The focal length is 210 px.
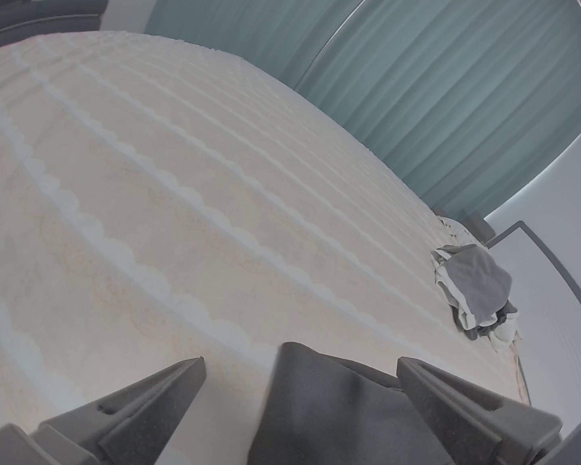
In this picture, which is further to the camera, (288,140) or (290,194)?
(288,140)

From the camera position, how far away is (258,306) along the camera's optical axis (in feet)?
0.441

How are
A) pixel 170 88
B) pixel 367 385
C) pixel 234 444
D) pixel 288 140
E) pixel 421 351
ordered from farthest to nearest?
pixel 288 140
pixel 170 88
pixel 421 351
pixel 367 385
pixel 234 444

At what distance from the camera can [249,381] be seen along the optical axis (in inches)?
3.85

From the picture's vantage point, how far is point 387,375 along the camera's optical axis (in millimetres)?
137

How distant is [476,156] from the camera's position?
1.120 metres

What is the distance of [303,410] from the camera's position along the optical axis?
9.0 cm

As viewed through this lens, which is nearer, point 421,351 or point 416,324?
point 421,351

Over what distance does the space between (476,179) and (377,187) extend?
4.290 ft

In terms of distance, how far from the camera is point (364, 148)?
0.950m

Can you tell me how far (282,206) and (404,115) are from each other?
143.1cm

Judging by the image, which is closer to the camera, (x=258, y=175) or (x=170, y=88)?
(x=258, y=175)

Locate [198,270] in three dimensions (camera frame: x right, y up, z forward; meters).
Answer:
(-0.060, -0.023, 0.129)

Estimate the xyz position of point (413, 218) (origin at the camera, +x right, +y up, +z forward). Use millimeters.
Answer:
(396, 53, 615)

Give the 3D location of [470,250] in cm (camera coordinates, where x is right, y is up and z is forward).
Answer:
(41.2, -3.0, 38.3)

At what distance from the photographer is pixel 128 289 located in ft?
0.316

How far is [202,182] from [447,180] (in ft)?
5.491

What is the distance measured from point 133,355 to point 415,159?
5.427ft

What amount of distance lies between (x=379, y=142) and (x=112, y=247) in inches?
61.39

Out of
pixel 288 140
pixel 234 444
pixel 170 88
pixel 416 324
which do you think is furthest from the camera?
pixel 288 140

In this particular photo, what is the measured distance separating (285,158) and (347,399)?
12.27 inches

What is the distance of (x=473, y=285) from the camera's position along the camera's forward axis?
1.172ft

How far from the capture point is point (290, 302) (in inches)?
5.94
